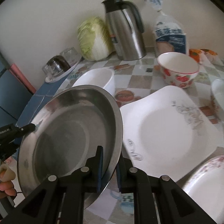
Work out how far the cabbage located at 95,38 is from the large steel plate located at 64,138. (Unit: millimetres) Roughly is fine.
roughly 382 millimetres
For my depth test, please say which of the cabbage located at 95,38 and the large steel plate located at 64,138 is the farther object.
the cabbage
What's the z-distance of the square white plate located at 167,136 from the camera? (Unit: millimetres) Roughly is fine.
roughly 174 millimetres
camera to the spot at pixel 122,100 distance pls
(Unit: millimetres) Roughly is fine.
roughly 269 millimetres
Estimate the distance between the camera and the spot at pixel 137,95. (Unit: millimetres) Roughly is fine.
roughly 262 millimetres
